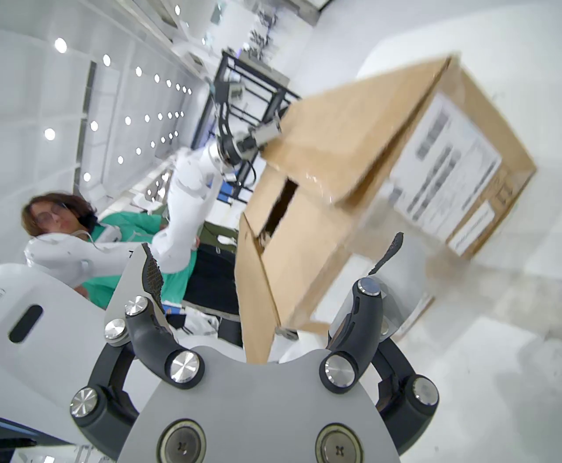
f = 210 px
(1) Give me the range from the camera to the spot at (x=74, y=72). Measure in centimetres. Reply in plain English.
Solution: The spot at (x=74, y=72) sits 330.0 cm from the camera.
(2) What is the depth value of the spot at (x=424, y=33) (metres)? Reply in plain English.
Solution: The distance between the lens and the spot at (x=424, y=33) is 0.340 m.
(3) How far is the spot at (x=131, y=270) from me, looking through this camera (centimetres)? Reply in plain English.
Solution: Seen from the camera, the spot at (x=131, y=270) lies at a depth of 9.9 cm.
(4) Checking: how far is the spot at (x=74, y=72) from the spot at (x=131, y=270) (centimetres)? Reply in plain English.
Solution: The segment joining the spot at (x=74, y=72) and the spot at (x=131, y=270) has a length of 524.4 cm.
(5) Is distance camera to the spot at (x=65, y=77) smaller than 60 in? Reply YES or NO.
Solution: NO.
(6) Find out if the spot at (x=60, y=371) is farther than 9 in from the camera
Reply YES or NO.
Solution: YES.
